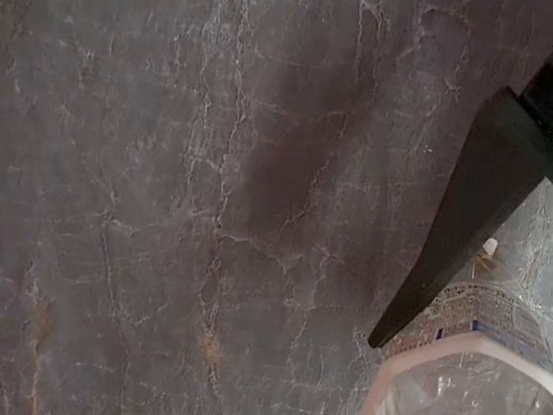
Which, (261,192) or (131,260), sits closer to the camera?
(261,192)

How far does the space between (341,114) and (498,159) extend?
7.38 inches

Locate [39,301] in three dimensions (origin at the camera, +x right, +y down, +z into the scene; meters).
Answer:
(-0.127, 0.054, 0.371)

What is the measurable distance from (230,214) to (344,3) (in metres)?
0.122

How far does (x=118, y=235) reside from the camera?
1.164 feet

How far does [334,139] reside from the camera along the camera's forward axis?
0.313 m

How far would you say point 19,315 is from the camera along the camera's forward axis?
375 millimetres

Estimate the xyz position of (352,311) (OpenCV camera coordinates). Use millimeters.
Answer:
(42, 54, 310)

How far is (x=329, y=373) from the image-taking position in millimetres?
315

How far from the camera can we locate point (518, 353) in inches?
4.80

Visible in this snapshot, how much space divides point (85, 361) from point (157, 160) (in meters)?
0.118

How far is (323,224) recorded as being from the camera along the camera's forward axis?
12.42 inches

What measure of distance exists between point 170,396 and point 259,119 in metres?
0.158

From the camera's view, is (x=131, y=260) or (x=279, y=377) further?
(x=131, y=260)

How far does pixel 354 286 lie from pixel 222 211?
0.270ft

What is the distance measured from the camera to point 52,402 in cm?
37.0

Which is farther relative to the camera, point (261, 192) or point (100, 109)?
point (100, 109)

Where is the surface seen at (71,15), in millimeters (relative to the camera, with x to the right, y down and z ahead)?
(-99, -92, 361)

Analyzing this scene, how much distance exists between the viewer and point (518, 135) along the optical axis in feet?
0.409

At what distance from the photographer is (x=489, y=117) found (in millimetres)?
128

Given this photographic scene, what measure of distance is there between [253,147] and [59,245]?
123 millimetres
